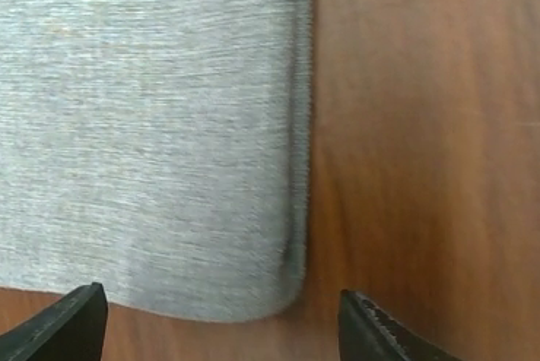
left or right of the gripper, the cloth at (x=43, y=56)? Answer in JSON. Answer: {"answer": "left"}
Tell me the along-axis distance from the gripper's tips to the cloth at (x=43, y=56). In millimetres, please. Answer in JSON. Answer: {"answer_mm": 68}
